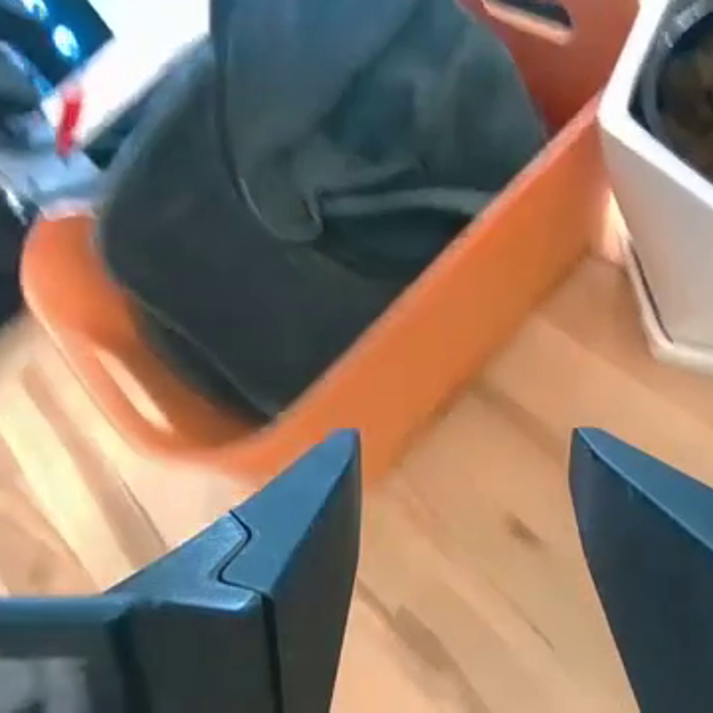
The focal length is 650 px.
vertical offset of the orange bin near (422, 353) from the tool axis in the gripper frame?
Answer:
3.5 cm down.
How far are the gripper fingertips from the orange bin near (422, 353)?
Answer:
15.5 cm.
